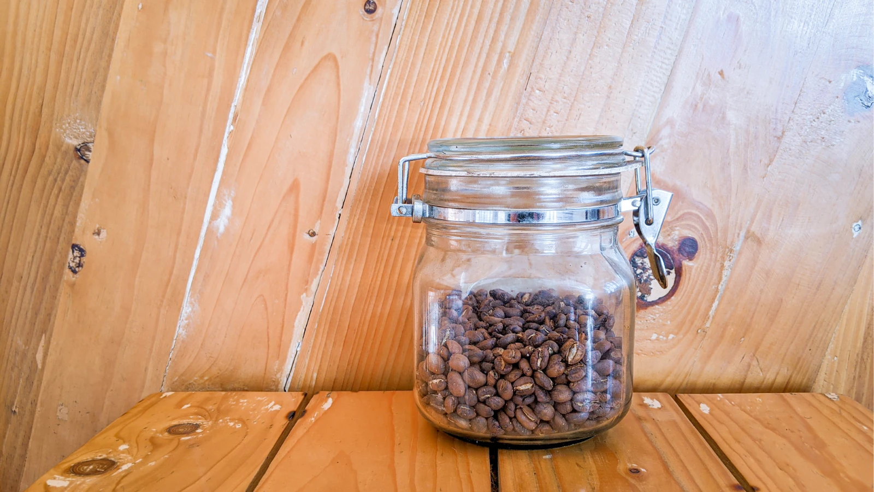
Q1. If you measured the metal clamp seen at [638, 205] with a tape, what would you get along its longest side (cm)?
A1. 13

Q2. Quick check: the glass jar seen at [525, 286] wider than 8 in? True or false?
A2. false

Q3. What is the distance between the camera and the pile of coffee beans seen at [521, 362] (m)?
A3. 0.33

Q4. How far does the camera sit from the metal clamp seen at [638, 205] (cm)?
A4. 37

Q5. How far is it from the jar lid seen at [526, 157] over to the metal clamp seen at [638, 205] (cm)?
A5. 8

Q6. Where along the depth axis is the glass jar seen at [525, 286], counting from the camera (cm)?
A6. 36

